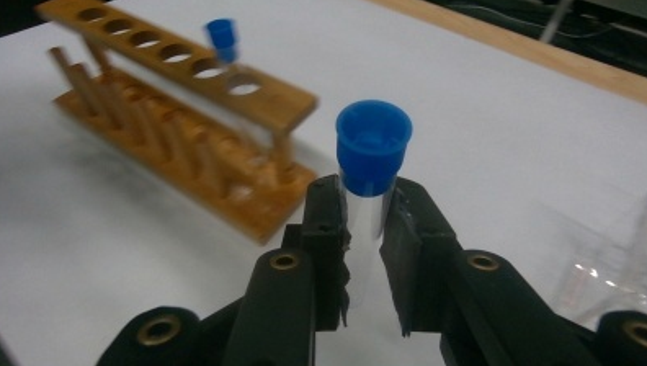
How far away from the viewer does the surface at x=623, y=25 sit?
I'd estimate 1662 millimeters.
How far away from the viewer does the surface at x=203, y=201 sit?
I'd estimate 253 millimeters.
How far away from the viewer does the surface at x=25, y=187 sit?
I'd estimate 272 millimeters.
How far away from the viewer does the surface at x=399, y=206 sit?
I'd estimate 87 millimeters.
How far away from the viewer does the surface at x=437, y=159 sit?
I'd estimate 302 millimeters.
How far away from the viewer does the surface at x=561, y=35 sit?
I'd estimate 1628 millimeters.
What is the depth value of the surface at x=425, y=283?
The surface at x=425, y=283 sits about 76 millimeters away.
